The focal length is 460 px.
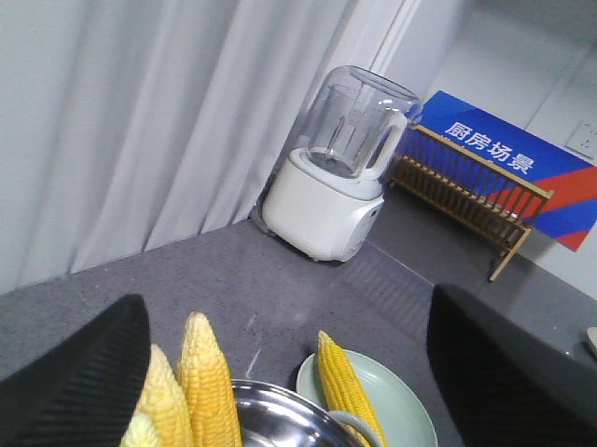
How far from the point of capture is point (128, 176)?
60.6 cm

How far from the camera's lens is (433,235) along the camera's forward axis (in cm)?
131.8

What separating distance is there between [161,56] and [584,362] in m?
1.07

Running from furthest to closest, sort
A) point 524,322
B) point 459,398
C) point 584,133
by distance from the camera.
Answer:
point 584,133 → point 524,322 → point 459,398

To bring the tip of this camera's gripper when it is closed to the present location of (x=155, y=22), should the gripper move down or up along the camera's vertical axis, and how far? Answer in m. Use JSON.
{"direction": "up", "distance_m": 0.231}

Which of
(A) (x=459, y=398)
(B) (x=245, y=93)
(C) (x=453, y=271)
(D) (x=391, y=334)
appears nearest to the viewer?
(A) (x=459, y=398)

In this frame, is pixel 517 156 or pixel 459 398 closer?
pixel 459 398

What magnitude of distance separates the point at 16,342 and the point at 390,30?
885 mm

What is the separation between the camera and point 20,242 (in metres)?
0.54

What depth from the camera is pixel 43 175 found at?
1.671 feet

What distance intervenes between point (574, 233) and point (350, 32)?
81.8 centimetres

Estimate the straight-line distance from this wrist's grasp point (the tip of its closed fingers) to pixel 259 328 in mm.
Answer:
595

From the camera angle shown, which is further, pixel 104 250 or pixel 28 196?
pixel 104 250

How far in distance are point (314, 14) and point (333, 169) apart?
0.29 m

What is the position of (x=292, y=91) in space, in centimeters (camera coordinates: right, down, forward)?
(0.9, -20.0, 80.9)

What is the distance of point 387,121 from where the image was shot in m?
0.88

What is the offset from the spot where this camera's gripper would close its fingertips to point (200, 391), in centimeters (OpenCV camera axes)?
(-6.4, 10.7, 21.9)

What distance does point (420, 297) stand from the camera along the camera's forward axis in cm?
96.7

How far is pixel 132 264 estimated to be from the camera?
710mm

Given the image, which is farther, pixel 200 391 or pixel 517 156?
pixel 517 156

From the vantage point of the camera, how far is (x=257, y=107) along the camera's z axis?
30.09 inches

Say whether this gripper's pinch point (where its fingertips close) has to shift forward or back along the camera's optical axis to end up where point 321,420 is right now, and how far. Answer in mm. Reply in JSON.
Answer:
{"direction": "forward", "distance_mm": 295}

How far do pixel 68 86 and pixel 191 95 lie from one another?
0.18 metres

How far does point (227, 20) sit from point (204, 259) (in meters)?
0.39

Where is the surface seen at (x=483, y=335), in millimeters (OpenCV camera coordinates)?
(39, 26, 93)

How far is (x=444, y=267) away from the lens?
115.2cm

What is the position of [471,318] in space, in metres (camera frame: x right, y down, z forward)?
(0.039, 0.024, 0.098)
